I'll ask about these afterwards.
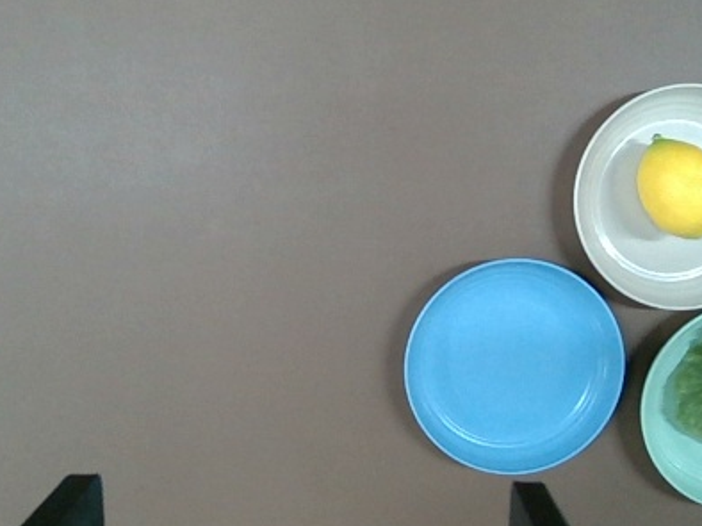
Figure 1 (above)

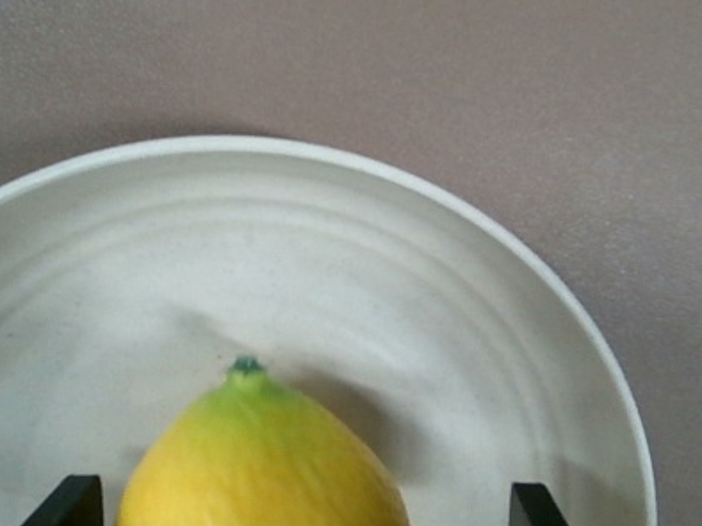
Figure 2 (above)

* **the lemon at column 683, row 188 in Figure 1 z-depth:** 566mm
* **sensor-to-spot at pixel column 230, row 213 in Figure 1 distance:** 628mm
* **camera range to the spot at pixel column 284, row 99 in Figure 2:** 161mm
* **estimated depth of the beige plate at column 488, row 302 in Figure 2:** 159mm
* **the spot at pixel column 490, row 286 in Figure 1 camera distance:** 626mm
